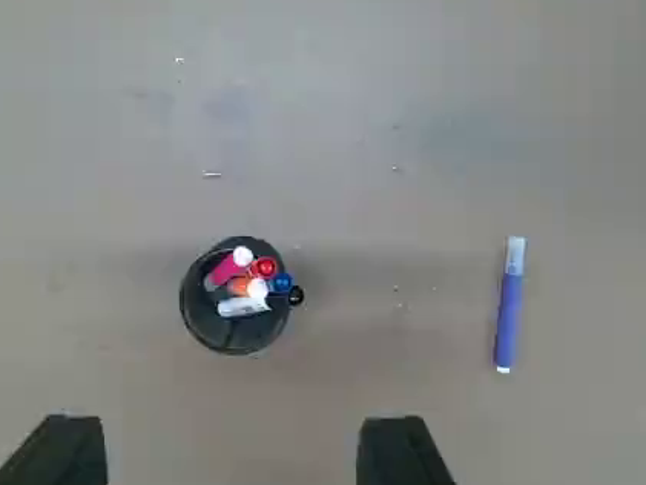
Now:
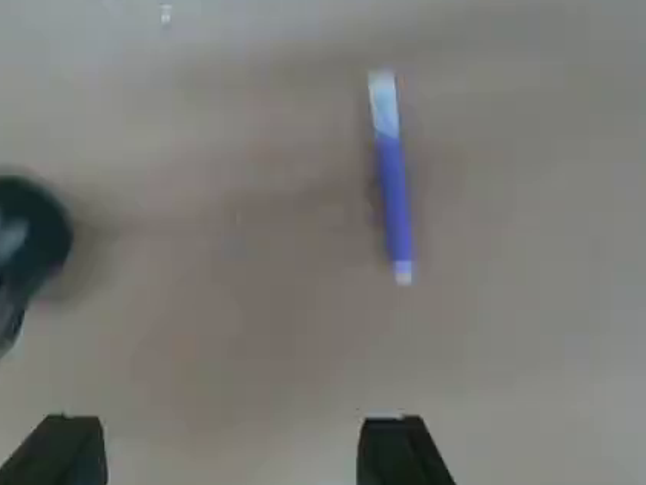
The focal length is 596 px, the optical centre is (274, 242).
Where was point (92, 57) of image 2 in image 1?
[342, 182]
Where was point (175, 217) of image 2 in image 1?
[359, 298]
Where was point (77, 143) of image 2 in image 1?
[312, 233]
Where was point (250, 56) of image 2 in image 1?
[440, 205]
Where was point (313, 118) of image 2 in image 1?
[469, 253]
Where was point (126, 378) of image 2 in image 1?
[280, 414]
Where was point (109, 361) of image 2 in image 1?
[273, 397]
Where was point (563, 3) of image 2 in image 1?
[634, 218]
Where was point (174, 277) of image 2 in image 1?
[344, 341]
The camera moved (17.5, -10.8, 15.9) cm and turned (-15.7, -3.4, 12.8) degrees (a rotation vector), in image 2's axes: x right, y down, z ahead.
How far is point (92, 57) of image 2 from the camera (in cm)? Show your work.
Same point in image 1: (342, 182)
Lens distortion: small
Corrected for the turn = (342, 182) rotated by (15.7, 3.4, -12.8) degrees = (349, -11)
Disparity in x = 349 - 92 = 257 px
Pixels from centre = 349 - 274 = 75 px
Depth = (focal length * move right - pixels from centre * move ahead) / disparity = (596 * 17.5 - 75 * 15.9) / 257 = (10430 - 1192.5) / 257 = 9237.5 / 257 = 35.9 cm
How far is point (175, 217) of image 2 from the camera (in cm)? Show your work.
Same point in image 1: (359, 298)
Lens distortion: small
Corrected for the turn = (359, 298) rotated by (15.7, 3.4, -12.8) degrees = (389, 109)
Disparity in x = 389 - 175 = 214 px
Pixels from centre = 389 - 274 = 115 px
Depth = (focal length * move right - pixels from centre * move ahead) / disparity = (596 * 17.5 - 115 * 15.9) / 214 = (10430 - 1828.5) / 214 = 8601.5 / 214 = 40.2 cm
